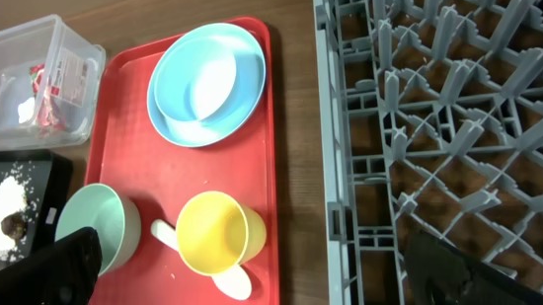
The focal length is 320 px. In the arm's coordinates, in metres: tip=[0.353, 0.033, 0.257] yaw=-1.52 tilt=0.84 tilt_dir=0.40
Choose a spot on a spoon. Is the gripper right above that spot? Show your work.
Spoon: at (232, 281)
Where the gripper would land: (331, 243)
Offset right in the image ≈ -0.122 m
Offset up in the image ≈ -0.042 m
Image right, in the arm's axes = (cos(yaw), sin(yaw)) = (cos(-1.52), sin(-1.52)) = (0.051, -0.999)
Image up, in the arm's axes = (-sin(yaw), cos(yaw)) = (0.999, 0.051)
Move = offset right · image right + offset up · image up = -0.122 · (0.051, -0.999) + (-0.042) · (0.999, 0.051) = (-0.048, 0.120) m
New position = tip + move = (0.353, 0.033) + (-0.048, 0.120) = (0.305, 0.153) m
Distance to move = √((-0.048)² + 0.120²) = 0.129 m
Lined up (within 0.02 m)? 0.129 ≥ 0.02, so no
